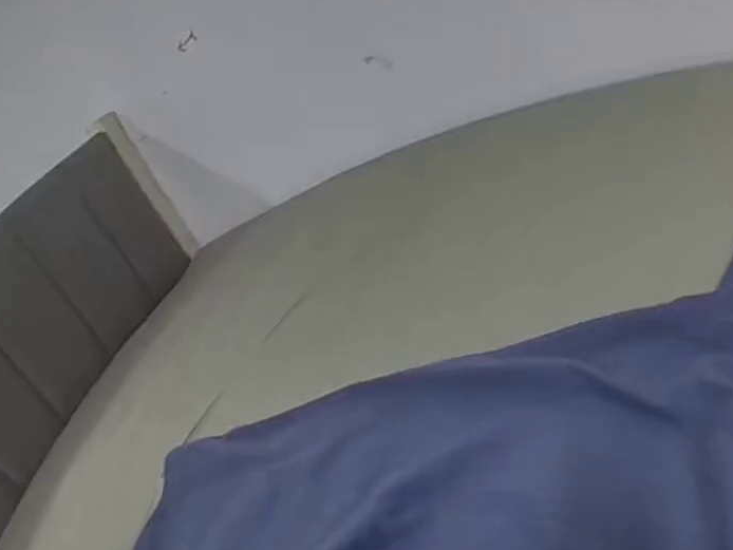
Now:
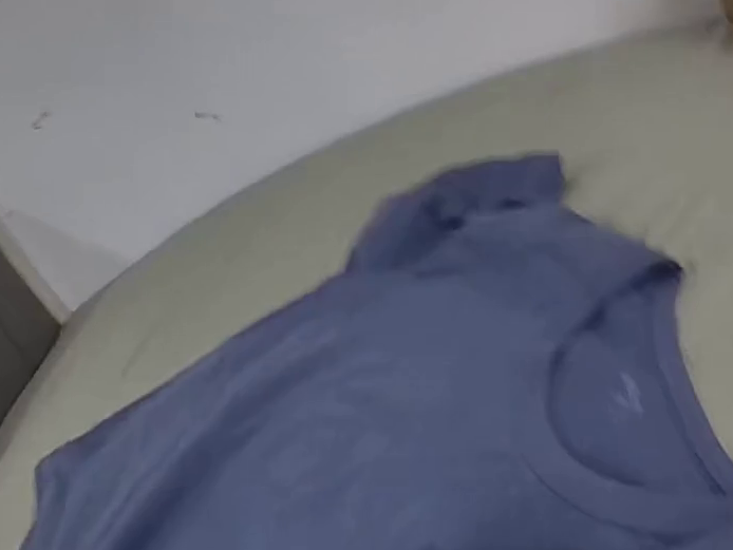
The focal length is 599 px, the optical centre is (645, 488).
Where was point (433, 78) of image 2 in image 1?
[636, 60]
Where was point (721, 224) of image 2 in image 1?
out of view
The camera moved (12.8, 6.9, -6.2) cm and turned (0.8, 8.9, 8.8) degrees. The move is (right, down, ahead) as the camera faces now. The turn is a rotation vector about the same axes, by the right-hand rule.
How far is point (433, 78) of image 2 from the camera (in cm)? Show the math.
In image 1: (636, 60)
Lens distortion: too large to triangulate
Estimated depth: about 82.9 cm
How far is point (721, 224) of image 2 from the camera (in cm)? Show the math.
In image 1: out of view, so can't triangulate
Estimated depth: about 38.6 cm
